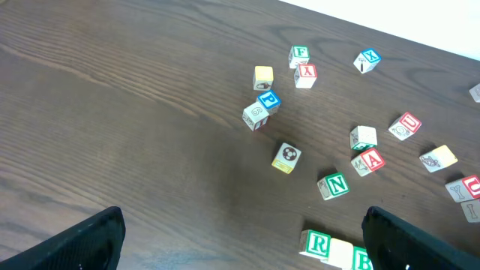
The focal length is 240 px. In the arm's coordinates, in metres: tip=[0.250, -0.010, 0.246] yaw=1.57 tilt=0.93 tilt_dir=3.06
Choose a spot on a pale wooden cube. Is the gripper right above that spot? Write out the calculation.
Pale wooden cube: at (439, 158)
Spot straight below the gripper: (218, 246)
Offset right in the image ≈ 0.336 m
Offset up in the image ≈ 0.128 m
Image right, in the arm's axes = (cos(yaw), sin(yaw)) = (cos(1.57), sin(1.57)) = (0.001, 1.000)
Image up, in the arm's axes = (-sin(yaw), cos(yaw)) = (-1.000, 0.001)
Move = offset right × image right + offset up × image up = 0.336 × (0.001, 1.000) + 0.128 × (-1.000, 0.001) = (-0.128, 0.336) m
Goal = tip + move = (0.250, -0.010) + (-0.128, 0.336) = (0.122, 0.326) m
Distance to move = √((-0.128)² + 0.336²) = 0.360 m
Lined up (within 0.02 m)? 0.360 ≥ 0.02, so no
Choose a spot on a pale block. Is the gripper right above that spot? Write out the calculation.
Pale block: at (264, 71)
Spot straight below the gripper: (218, 246)
Offset right in the image ≈ 0.063 m
Offset up in the image ≈ 0.274 m
Image right, in the arm's axes = (cos(yaw), sin(yaw)) = (cos(1.57), sin(1.57)) = (0.001, 1.000)
Image up, in the arm's axes = (-sin(yaw), cos(yaw)) = (-1.000, 0.001)
Move = offset right × image right + offset up × image up = 0.063 × (0.001, 1.000) + 0.274 × (-1.000, 0.001) = (-0.274, 0.063) m
Goal = tip + move = (0.250, -0.010) + (-0.274, 0.063) = (-0.024, 0.053) m
Distance to move = √((-0.274)² + 0.063²) = 0.281 m
Lined up (within 0.02 m)? 0.281 ≥ 0.02, so no
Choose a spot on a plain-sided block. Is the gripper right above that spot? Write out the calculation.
Plain-sided block: at (362, 134)
Spot straight below the gripper: (218, 246)
Offset right in the image ≈ 0.217 m
Offset up in the image ≈ 0.163 m
Image right, in the arm's axes = (cos(yaw), sin(yaw)) = (cos(1.57), sin(1.57)) = (0.001, 1.000)
Image up, in the arm's axes = (-sin(yaw), cos(yaw)) = (-1.000, 0.001)
Move = offset right × image right + offset up × image up = 0.217 × (0.001, 1.000) + 0.163 × (-1.000, 0.001) = (-0.163, 0.217) m
Goal = tip + move = (0.250, -0.010) + (-0.163, 0.217) = (0.087, 0.207) m
Distance to move = √((-0.163)² + 0.217²) = 0.271 m
Lined up (within 0.02 m)? 0.271 ≥ 0.02, so no
